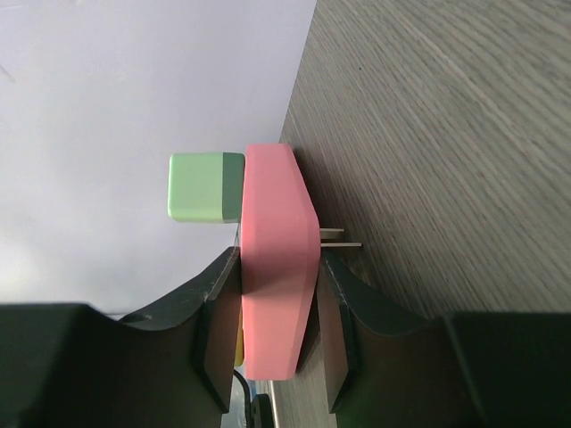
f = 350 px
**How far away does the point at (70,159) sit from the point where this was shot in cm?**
31.8 cm.

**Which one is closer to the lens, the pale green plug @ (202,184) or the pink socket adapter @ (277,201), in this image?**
The pink socket adapter.

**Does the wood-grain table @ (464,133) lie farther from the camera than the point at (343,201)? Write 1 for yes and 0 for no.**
0

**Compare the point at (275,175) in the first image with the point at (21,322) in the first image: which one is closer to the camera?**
The point at (21,322) in the first image.

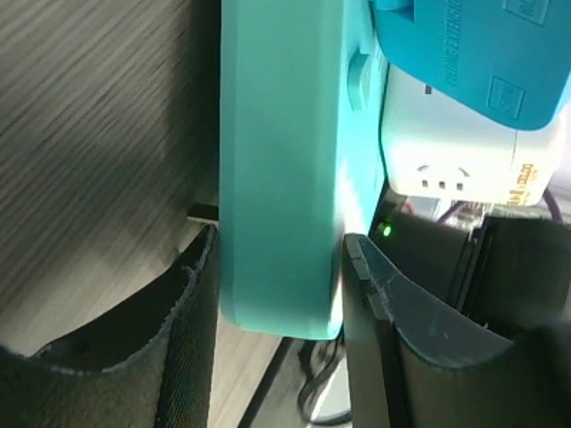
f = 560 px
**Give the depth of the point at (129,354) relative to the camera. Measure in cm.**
7.0 cm.

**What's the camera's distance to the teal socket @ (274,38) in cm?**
12.7 cm.

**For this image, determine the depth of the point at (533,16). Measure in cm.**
10.9 cm.

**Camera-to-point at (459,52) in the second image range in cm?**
13.2 cm.

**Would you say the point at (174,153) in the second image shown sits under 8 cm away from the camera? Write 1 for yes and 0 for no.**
0

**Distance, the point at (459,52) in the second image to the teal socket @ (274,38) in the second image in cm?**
4.5 cm.

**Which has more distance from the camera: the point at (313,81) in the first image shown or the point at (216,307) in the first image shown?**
The point at (313,81) in the first image shown.

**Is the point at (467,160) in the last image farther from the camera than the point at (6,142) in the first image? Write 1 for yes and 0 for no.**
0

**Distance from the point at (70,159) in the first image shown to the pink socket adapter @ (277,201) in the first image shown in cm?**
26.7 cm.

